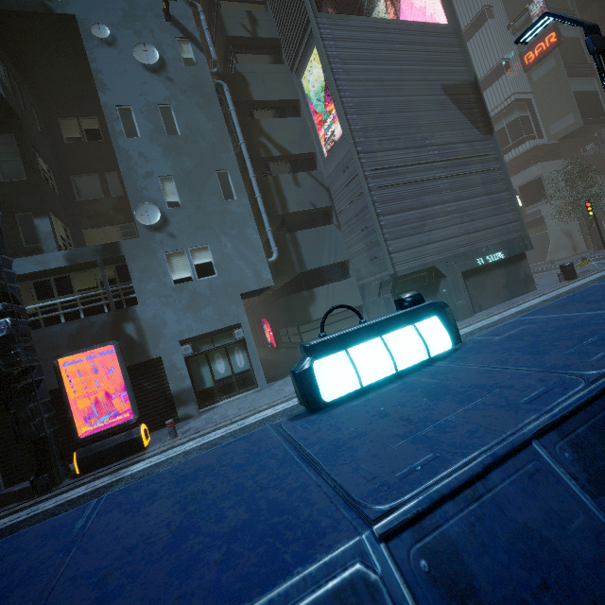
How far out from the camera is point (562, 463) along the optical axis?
3.29 feet

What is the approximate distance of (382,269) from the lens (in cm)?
1370

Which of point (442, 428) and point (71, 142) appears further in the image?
point (71, 142)

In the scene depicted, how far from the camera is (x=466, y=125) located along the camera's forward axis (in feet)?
52.3

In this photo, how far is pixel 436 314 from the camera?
7.46 feet

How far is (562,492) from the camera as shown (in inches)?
37.1

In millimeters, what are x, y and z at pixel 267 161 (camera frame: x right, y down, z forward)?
(-1828, -7289, 15602)

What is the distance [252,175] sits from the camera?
13250 mm

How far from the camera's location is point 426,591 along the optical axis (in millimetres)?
759

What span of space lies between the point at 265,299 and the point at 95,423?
1465 centimetres

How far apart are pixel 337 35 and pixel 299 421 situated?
17.7 metres

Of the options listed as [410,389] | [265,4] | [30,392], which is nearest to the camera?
[410,389]

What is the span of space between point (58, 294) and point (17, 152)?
19.7 ft

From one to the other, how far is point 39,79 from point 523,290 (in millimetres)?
25578

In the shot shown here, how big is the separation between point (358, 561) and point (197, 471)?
41.4 inches

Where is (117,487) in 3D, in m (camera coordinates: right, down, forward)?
(-4.24, 4.24, 6.94)

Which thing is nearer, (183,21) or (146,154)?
(146,154)

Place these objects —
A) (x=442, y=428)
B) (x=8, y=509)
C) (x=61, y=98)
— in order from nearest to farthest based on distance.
(x=442, y=428) < (x=8, y=509) < (x=61, y=98)

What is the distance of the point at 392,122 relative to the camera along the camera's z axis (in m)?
14.3

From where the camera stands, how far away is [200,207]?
12.3 metres

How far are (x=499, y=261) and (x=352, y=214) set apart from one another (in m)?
8.26

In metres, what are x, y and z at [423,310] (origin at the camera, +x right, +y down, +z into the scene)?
(0.90, 0.06, 2.24)

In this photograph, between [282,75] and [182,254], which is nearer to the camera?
[182,254]
